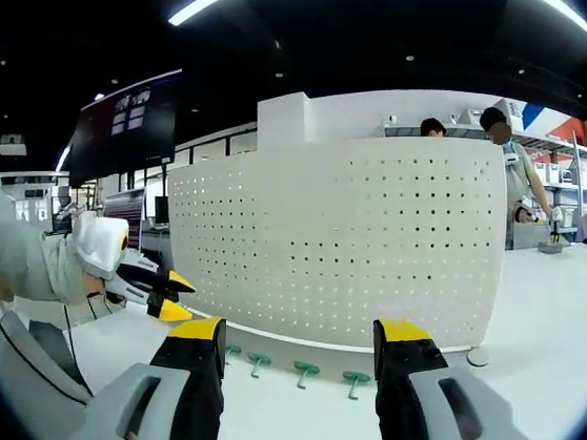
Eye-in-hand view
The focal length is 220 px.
How far from the camera would you say the hooks at pixel (306, 371) is? I need it in millimetres. 295 mm
What is the distance between the camera and the dark wall screen at pixel (125, 127)? I need it in millimetres. 580 mm
Tell me the distance from the viewpoint to the spot at pixel (305, 243). I need it in millimetres. 372 mm
What depth would a depth sensor at the camera report for the spot at pixel (395, 131)? I need it in millimetres. 2096 mm
Which one is deeper in the image, the spot at pixel (197, 185) or the spot at pixel (312, 238)? The spot at pixel (197, 185)
What's the z-distance of the spot at pixel (389, 278) from the camera? I need it in millimetres. 322 mm
Hey, which is nearer the camera, the spot at pixel (231, 218) or the spot at pixel (171, 193)? The spot at pixel (231, 218)
Determine the distance from the dark wall screen at pixel (125, 127) to the hooks at pixel (306, 371). I need it in millimetres. 892 mm
